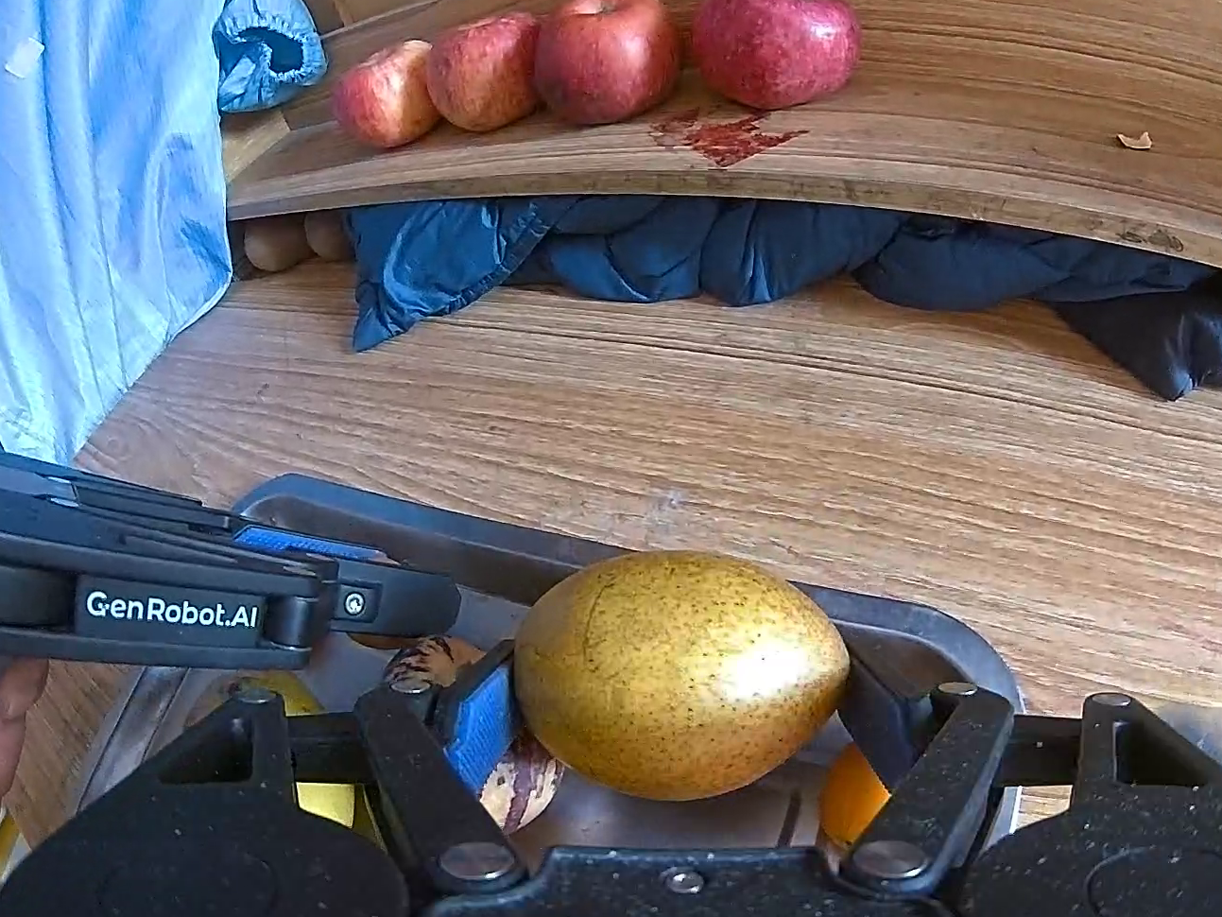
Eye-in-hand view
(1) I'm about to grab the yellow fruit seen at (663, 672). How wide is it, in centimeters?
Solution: Approx. 6.0 cm
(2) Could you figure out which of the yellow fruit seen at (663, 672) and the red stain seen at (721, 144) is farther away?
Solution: The red stain
